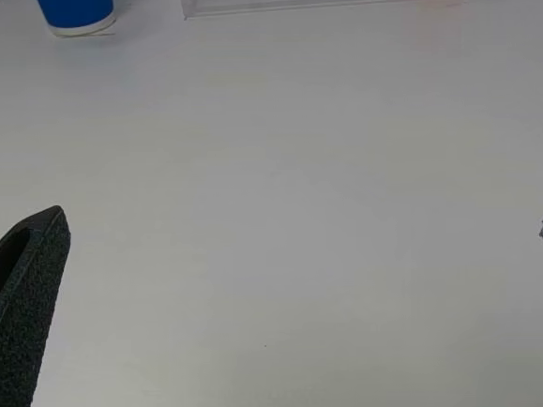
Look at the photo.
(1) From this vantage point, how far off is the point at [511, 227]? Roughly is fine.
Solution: 0.30 m
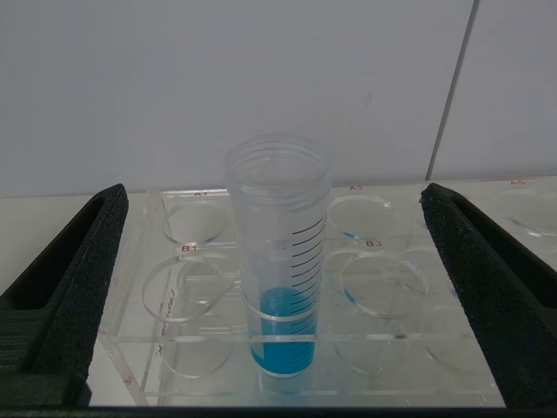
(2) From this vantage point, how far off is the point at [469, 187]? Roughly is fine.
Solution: 0.33 m
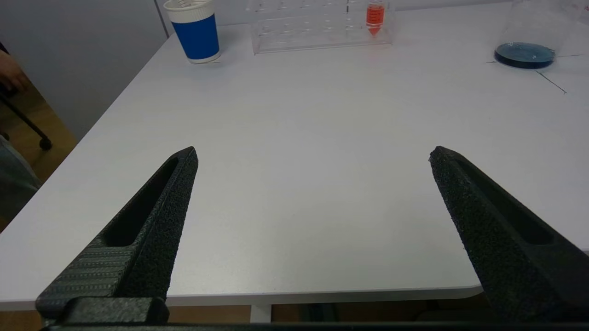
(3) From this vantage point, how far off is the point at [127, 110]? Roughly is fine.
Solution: 0.42 m
